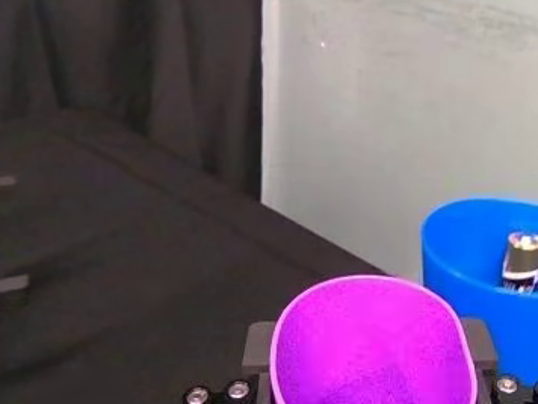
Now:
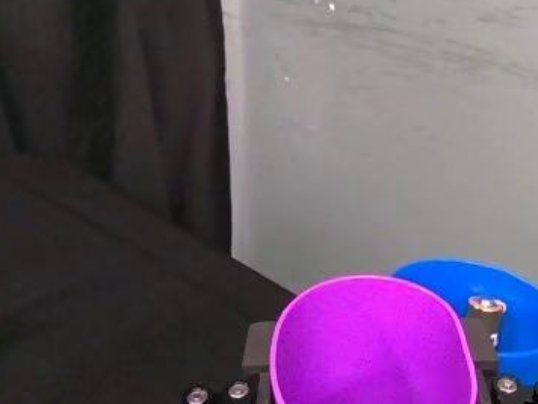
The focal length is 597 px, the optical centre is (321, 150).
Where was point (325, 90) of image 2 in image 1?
[361, 55]
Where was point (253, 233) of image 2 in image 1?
[282, 198]
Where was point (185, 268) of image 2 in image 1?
[227, 217]
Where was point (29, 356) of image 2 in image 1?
[82, 289]
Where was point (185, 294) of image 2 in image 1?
[227, 240]
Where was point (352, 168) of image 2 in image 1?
[385, 134]
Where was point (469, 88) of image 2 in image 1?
[507, 54]
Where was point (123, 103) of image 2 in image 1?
[161, 64]
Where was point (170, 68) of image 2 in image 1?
[208, 31]
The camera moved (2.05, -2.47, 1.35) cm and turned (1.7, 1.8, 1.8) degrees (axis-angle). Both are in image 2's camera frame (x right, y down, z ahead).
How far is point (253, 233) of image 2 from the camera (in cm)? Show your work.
In image 1: (282, 198)
Lens distortion: small
With the camera's turn undone = (282, 198) rotated by (-1.7, -1.8, -1.8) degrees = (265, 218)
Parallax in y = 218 - 233 = -15 px
Pixels from centre = 218 - 150 = 68 px
Depth = (focal length * move down - pixels from centre * move ahead) / parallax = (597 * (-2.47) - 68 * 1.35) / (-15) = (-1474.59 - 91.8) / (-15) = -1566.39 / (-15) = 104.4 cm
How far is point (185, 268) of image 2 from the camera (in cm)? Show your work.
In image 1: (227, 217)
Lens distortion: small
With the camera's turn undone = (227, 217) rotated by (-1.7, -1.8, -1.8) degrees = (210, 239)
Parallax in y = 239 - 268 = -29 px
Pixels from centre = 239 - 150 = 89 px
Depth = (focal length * move down - pixels from centre * move ahead) / parallax = (597 * (-2.47) - 89 * 1.35) / (-29) = (-1474.59 - 120.15) / (-29) = -1594.74 / (-29) = 55.0 cm
